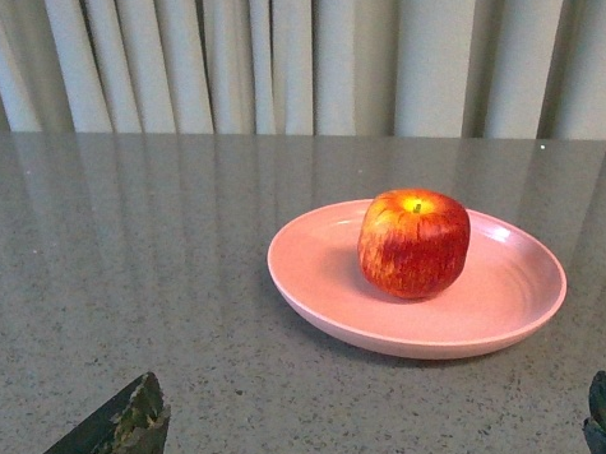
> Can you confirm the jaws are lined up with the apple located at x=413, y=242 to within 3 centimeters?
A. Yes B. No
B. No
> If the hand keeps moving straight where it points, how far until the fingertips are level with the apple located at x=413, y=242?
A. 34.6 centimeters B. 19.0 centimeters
B. 19.0 centimeters
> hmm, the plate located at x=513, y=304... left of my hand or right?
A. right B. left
A. right
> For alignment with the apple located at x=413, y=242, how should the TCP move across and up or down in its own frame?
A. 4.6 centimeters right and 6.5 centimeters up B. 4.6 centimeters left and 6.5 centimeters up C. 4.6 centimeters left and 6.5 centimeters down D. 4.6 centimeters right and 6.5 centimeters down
D. 4.6 centimeters right and 6.5 centimeters down
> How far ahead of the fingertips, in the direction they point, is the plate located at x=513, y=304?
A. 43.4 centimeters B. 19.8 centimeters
B. 19.8 centimeters
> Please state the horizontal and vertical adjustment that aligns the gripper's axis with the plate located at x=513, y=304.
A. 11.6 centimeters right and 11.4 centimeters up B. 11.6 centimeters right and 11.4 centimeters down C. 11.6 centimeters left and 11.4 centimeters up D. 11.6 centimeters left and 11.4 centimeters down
B. 11.6 centimeters right and 11.4 centimeters down
